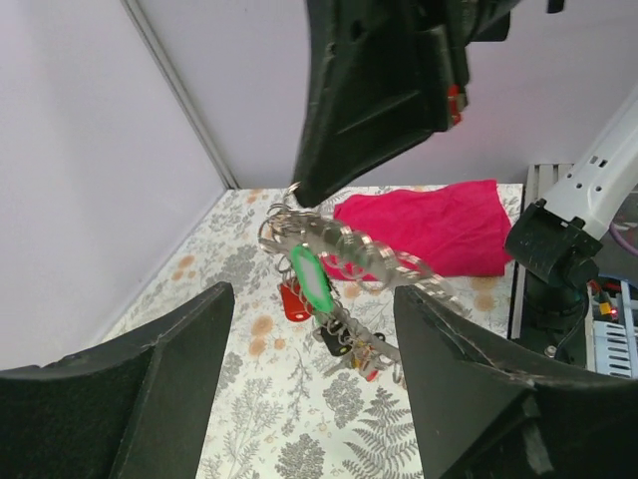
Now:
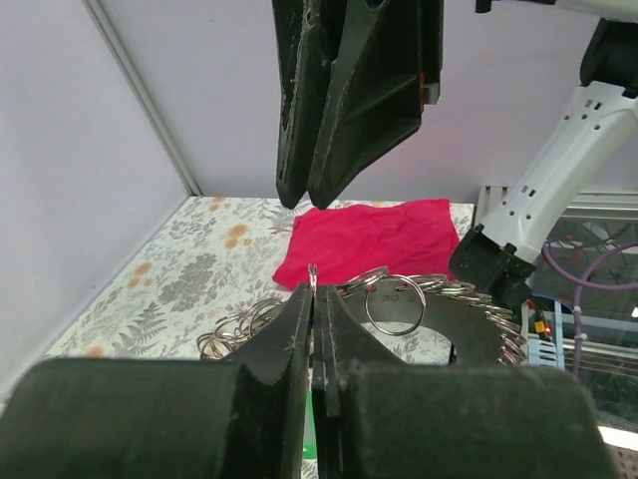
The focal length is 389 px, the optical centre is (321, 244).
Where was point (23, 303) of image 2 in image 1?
[76, 297]
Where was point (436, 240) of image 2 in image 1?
[484, 222]
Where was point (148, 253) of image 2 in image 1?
[189, 247]
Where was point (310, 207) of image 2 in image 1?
[349, 194]
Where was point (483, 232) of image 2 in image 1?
[546, 206]
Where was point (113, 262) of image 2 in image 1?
[156, 256]
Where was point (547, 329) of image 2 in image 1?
[613, 311]
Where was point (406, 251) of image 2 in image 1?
[453, 235]
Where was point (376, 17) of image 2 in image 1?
moved
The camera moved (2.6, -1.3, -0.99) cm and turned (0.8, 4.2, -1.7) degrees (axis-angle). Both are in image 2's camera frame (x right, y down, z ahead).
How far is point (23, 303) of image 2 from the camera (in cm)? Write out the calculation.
In image 1: (76, 297)
Lens distortion: small
With the camera's turn undone = (76, 297) rotated by (-0.8, -4.2, 1.7) degrees = (32, 297)
Shift in x = 32 - 23 = 9 px, too small to triangulate
Depth: about 70.6 cm
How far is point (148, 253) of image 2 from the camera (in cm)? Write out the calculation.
In image 1: (189, 247)
Lens distortion: small
With the camera's turn undone = (189, 247) rotated by (-0.8, -4.2, 1.7) degrees = (156, 248)
Shift in x = 156 - 148 = 8 px, too small to triangulate
Depth: about 87.7 cm
